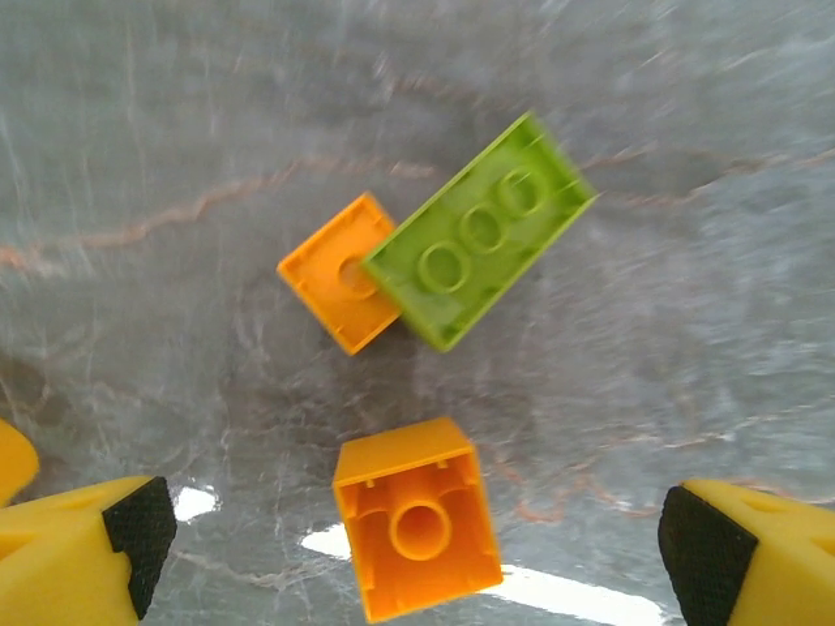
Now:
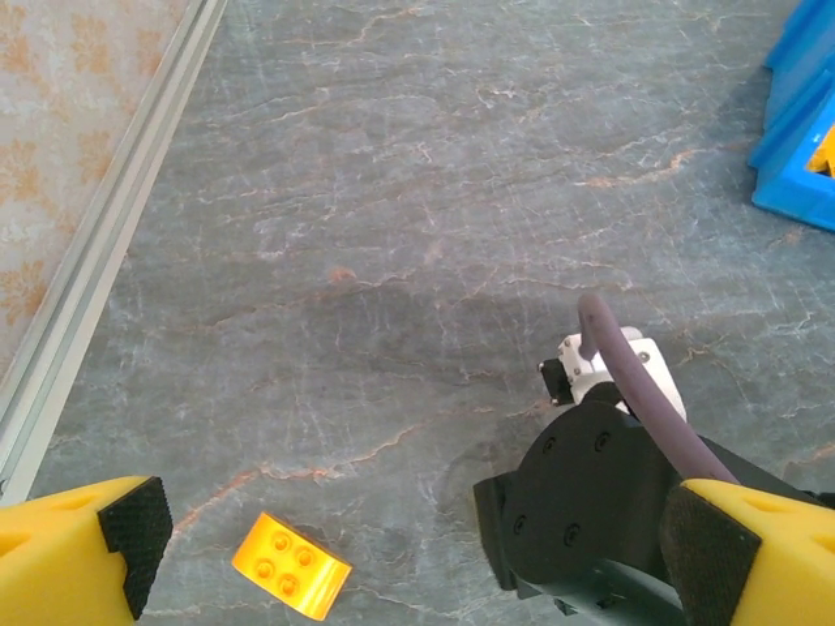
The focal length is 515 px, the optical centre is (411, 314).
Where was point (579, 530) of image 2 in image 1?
moved
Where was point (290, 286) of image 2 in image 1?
out of view
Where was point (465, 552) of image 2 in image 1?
[313, 466]
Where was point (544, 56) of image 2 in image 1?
out of view
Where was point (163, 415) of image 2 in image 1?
out of view
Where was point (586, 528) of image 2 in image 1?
moved
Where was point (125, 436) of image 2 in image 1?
out of view
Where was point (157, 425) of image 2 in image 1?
out of view
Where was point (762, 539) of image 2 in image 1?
on the gripper
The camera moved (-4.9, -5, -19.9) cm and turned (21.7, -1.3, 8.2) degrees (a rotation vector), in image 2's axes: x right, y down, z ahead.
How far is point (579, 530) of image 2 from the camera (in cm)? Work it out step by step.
Same point in image 1: it moved, so can't triangulate
Estimated depth: about 13.4 cm
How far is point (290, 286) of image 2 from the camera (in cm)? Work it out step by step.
Same point in image 1: out of view, so can't triangulate
Estimated depth: about 39.5 cm
